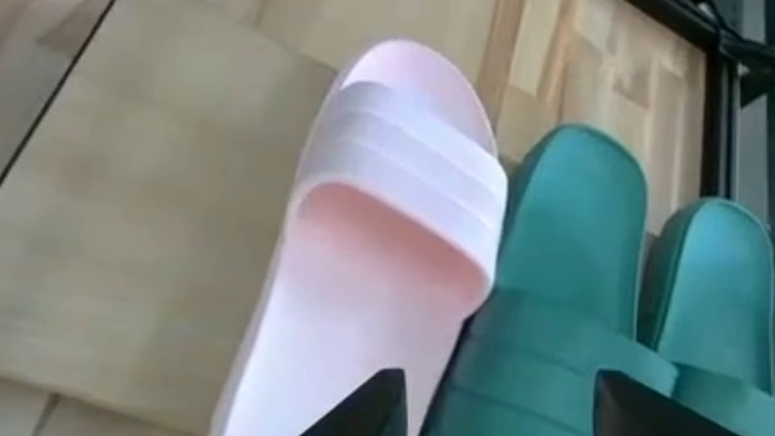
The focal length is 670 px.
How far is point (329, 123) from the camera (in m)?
0.29
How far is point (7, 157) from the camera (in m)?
0.30
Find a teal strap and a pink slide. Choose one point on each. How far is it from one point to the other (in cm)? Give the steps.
Teal strap: at (712, 392), depth ≈ 31.6 cm
Pink slide: at (386, 253), depth ≈ 29.8 cm
Difference across the image ≈ 16.7 cm
Depth difference = 31.6 − 29.8 = 1.8 cm
Distance = √(difference across the image² + depth difference²) = √(16.7² + 1.8²) = 16.8 cm
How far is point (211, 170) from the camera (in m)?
0.30
